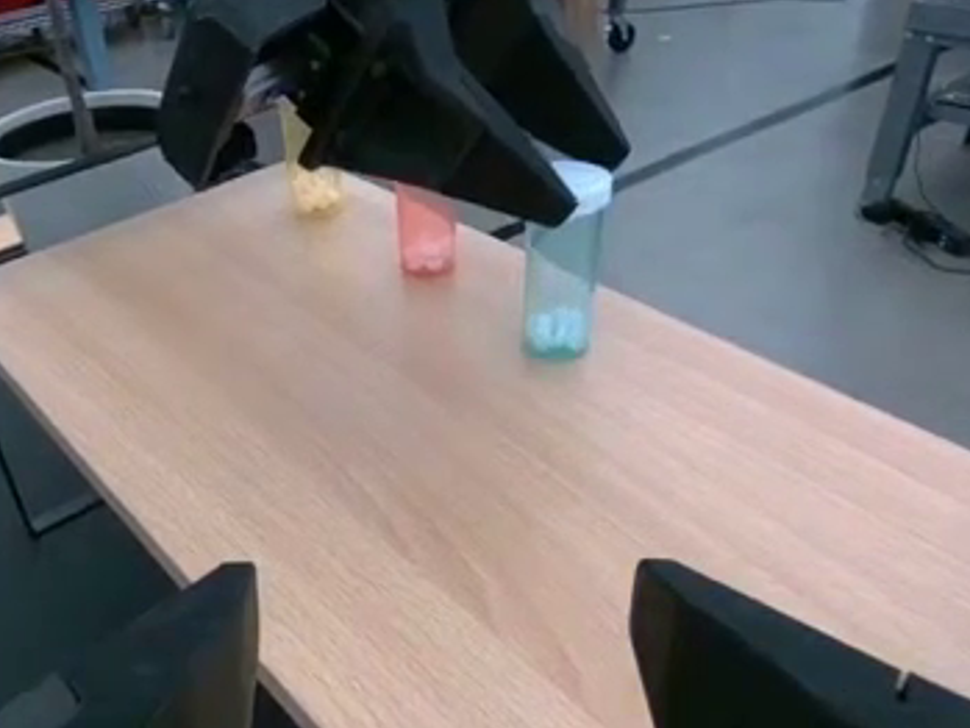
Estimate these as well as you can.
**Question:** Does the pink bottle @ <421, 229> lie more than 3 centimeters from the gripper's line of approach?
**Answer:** No

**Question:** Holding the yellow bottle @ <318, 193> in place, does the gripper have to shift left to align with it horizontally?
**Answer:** Yes

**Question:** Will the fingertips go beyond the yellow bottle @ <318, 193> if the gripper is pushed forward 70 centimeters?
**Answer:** Yes

